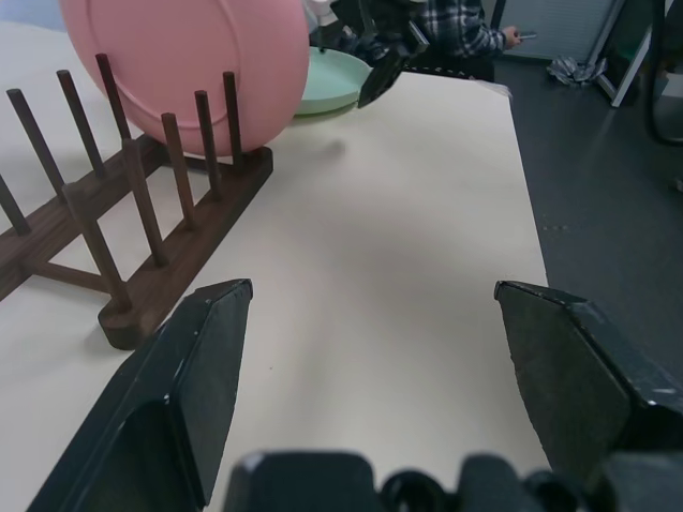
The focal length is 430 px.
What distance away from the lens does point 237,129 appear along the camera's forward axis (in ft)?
0.94

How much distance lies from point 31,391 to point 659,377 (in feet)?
0.78

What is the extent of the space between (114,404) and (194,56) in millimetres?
264

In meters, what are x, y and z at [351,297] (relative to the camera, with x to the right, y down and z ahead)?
(0.006, 0.024, 0.250)

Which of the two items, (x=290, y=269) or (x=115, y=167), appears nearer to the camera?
(x=290, y=269)

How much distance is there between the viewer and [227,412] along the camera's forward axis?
0.08 m

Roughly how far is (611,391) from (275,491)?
5.1 centimetres

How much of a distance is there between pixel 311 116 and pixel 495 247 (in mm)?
242

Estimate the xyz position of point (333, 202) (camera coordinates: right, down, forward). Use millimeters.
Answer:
(-6, -40, 322)

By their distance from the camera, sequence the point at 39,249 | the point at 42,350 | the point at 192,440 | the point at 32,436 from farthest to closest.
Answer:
the point at 39,249, the point at 42,350, the point at 32,436, the point at 192,440

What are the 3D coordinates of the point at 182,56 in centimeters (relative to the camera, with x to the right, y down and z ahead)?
(-10.2, -12.9, 26.9)

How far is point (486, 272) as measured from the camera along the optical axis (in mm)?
274

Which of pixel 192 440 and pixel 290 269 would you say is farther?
pixel 290 269

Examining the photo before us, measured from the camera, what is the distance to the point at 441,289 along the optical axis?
0.850 feet

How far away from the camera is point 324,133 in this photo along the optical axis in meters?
0.41

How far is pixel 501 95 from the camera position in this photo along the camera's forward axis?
51.6cm

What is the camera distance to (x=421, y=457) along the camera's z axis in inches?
7.18

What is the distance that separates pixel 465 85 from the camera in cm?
53.4

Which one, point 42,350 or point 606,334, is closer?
point 606,334

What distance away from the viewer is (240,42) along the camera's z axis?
0.842 ft

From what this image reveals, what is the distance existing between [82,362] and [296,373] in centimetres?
10.6

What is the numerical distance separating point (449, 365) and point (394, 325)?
1.46 inches

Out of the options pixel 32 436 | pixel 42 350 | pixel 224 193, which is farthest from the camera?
pixel 224 193
